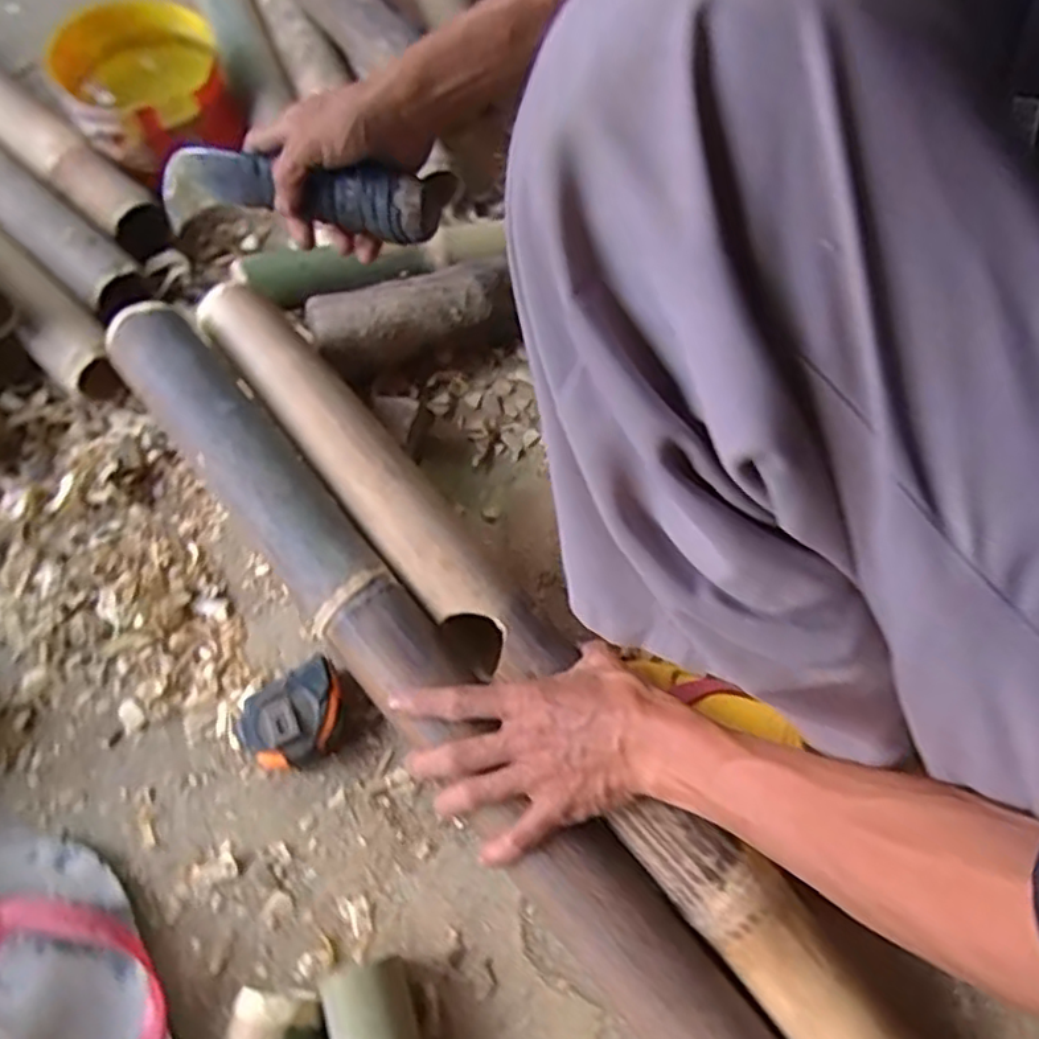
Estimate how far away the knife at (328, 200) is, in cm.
51.9
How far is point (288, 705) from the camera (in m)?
0.521
